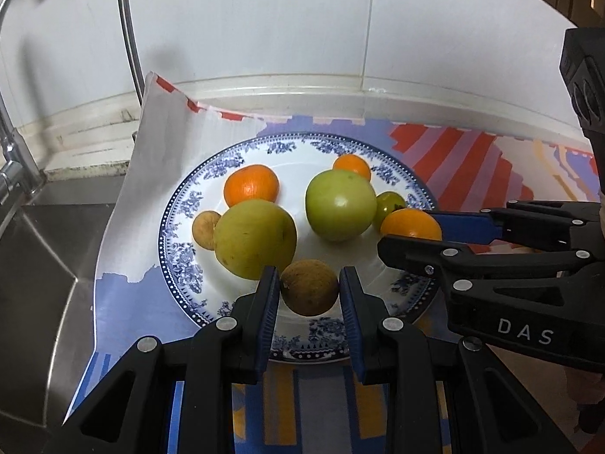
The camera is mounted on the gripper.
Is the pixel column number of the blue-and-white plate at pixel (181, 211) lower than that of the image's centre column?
Yes
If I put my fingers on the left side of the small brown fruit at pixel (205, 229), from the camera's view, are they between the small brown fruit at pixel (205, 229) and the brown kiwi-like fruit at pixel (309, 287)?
No
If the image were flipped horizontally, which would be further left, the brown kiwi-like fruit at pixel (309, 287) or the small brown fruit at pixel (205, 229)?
The brown kiwi-like fruit
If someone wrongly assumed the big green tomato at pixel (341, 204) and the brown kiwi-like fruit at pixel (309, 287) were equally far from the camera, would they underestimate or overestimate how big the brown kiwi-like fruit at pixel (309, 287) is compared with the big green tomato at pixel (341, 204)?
Overestimate
